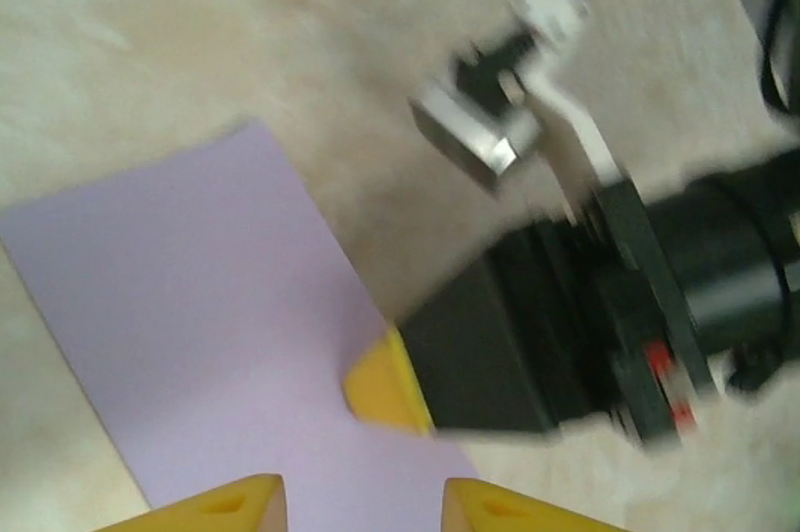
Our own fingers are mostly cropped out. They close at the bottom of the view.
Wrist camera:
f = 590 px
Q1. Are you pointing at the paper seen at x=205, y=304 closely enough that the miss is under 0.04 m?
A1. No

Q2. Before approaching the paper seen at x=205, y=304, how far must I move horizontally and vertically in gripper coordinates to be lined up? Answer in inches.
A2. Left: 2.2 in; down: 0.8 in

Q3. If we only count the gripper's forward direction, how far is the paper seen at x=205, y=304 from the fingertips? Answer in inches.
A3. Around 4.4 in

